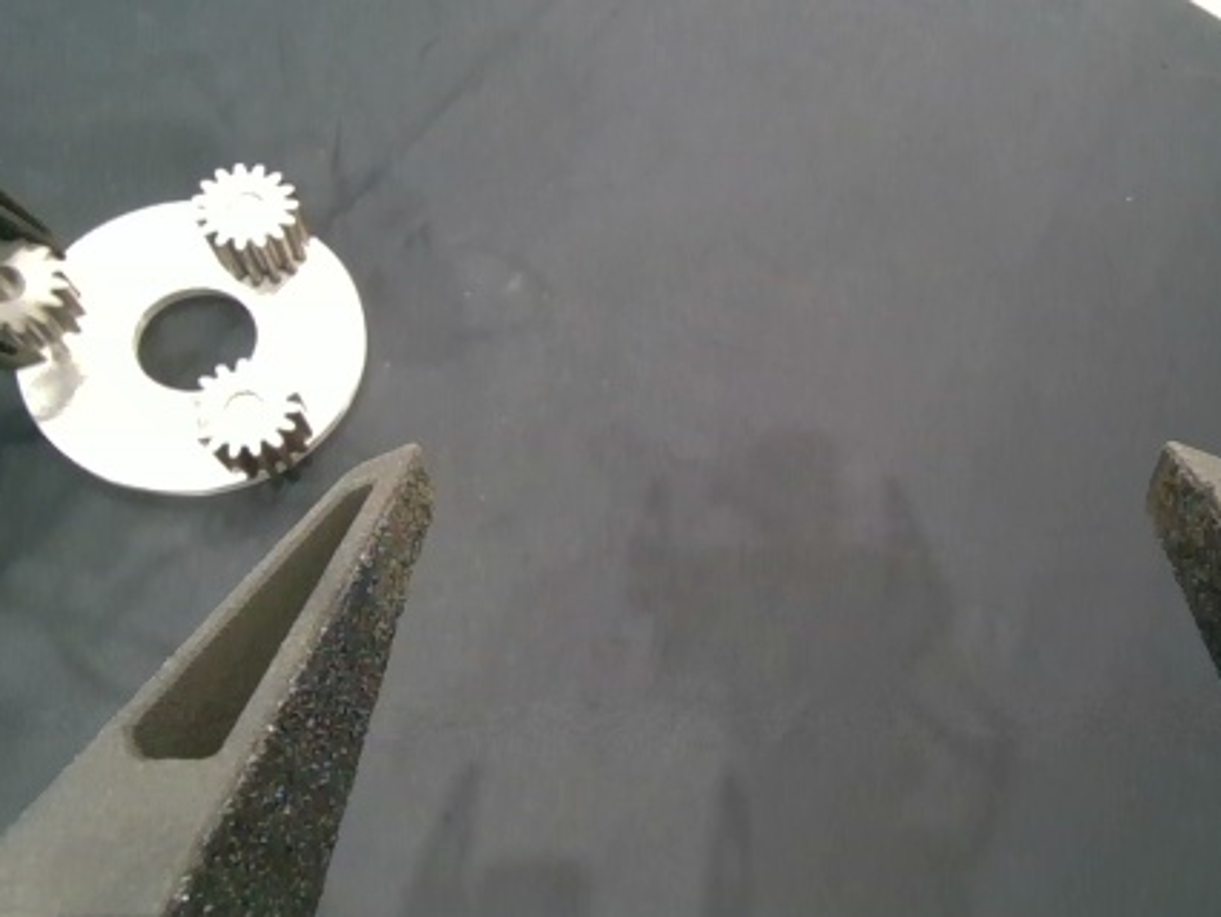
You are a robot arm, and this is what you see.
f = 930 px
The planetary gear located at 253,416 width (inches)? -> about 1.9 in
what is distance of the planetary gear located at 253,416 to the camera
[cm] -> about 36.9 cm
